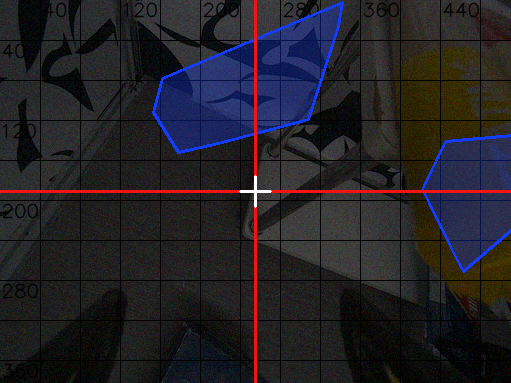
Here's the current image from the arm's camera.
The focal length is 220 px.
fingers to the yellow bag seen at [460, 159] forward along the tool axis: 4.2 centimetres
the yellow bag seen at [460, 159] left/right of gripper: right
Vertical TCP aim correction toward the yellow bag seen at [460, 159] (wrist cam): up
